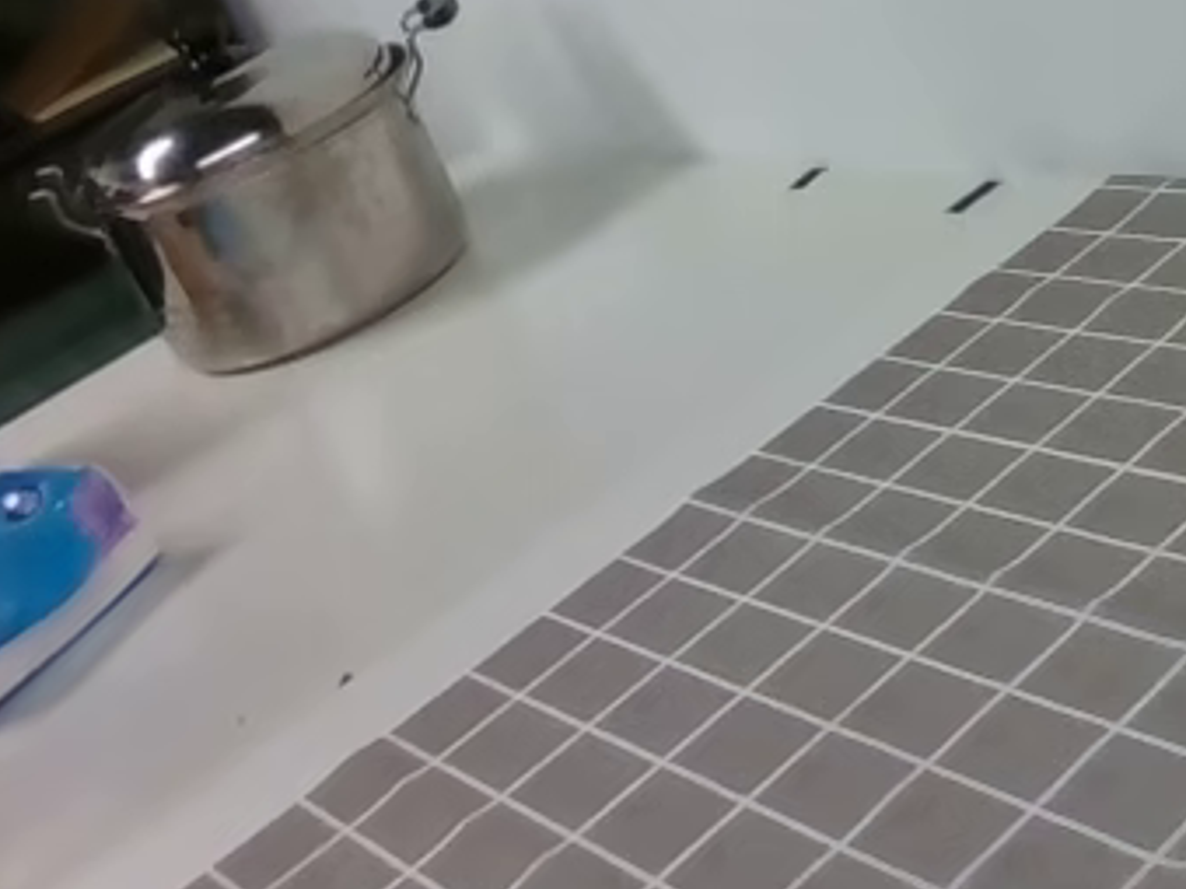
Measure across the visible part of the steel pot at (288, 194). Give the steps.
True span ≈ 17.7 cm
Edge pixels: (235, 68), (336, 337)
Apparent span = √((336 − 235)² + (337 − 68)²) = 287 px
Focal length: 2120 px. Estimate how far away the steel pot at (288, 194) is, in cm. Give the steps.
Depth = focal length × true span / apparent span = 2120 × 17.7 / 287 = 130.7 cm
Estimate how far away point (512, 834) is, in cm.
69.9
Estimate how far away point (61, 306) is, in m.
1.69
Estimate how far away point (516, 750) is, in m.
0.74
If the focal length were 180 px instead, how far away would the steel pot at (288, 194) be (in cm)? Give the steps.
Depth = focal length × true span / apparent span = 180 × 17.7 / 287 = 11.1 cm
